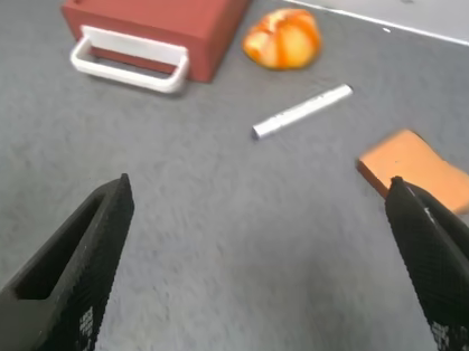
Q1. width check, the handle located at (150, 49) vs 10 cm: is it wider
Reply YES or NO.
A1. NO.

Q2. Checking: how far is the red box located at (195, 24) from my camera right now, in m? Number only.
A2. 0.432

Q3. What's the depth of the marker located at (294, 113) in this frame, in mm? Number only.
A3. 451

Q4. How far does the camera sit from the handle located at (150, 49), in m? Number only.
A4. 0.460

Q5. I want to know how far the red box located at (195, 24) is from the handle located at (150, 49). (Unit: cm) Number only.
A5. 6.9

